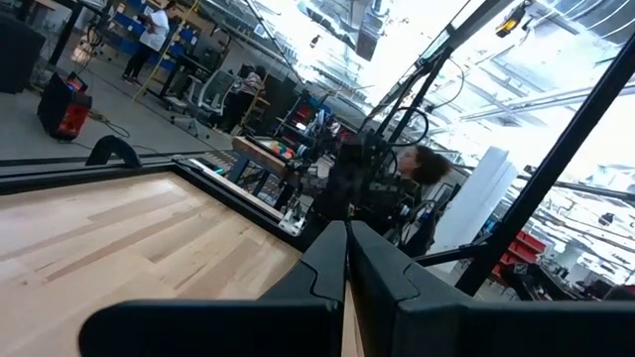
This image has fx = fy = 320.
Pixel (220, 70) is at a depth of 5065 mm.
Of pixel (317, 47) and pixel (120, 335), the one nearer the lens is pixel (120, 335).
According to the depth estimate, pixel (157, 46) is 4706 mm from the camera.
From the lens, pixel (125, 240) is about 431 mm away.
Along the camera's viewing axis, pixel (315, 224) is 762 mm out.
